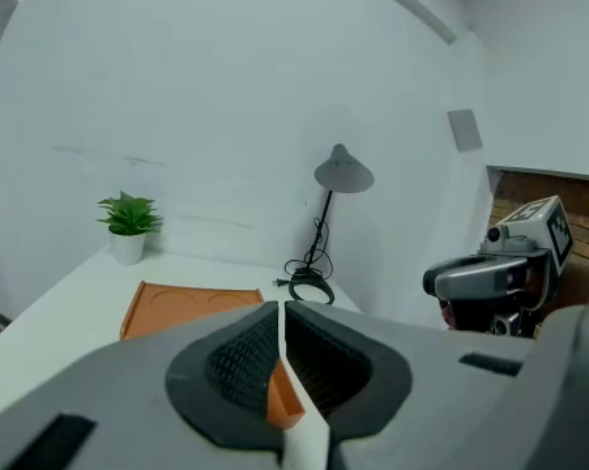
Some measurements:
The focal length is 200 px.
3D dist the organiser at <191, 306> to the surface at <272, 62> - 73.3 centimeters.
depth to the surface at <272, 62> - 49.8 centimeters.
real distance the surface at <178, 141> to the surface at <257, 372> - 64.1 centimeters.
